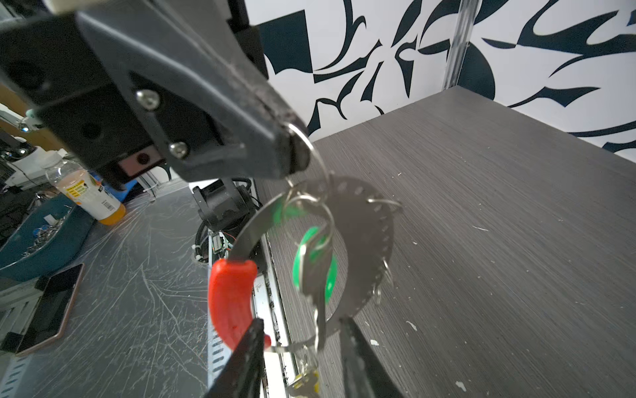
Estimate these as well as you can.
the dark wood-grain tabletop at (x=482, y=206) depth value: 425 mm
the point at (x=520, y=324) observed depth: 300 mm
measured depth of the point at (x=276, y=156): 61 mm
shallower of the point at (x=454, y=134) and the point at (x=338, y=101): the point at (x=454, y=134)
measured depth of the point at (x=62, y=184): 513 mm
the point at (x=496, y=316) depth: 311 mm
